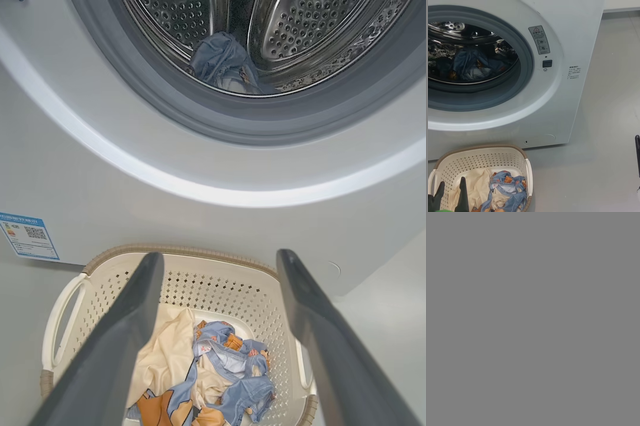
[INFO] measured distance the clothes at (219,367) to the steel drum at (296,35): 57 centimetres
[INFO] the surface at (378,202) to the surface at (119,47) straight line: 33 centimetres
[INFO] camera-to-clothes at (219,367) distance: 41 centimetres
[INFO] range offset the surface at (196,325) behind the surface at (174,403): 10 centimetres
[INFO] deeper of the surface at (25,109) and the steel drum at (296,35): The steel drum at (296,35)
